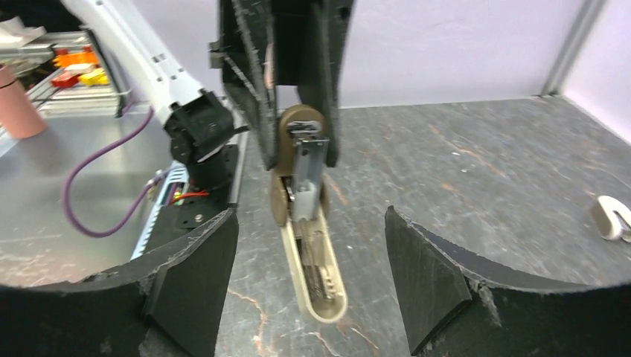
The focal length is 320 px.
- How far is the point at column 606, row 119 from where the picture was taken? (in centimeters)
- It's about 64.5 cm away.
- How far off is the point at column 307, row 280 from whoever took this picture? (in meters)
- It's roughly 0.171 m from the lens.
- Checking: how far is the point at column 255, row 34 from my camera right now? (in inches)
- Looks like 6.2 in.
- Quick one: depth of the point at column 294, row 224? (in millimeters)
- About 179 mm.
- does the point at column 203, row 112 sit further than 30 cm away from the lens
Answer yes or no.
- yes
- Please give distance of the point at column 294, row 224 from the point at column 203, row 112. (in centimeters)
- About 30.7 cm apart.
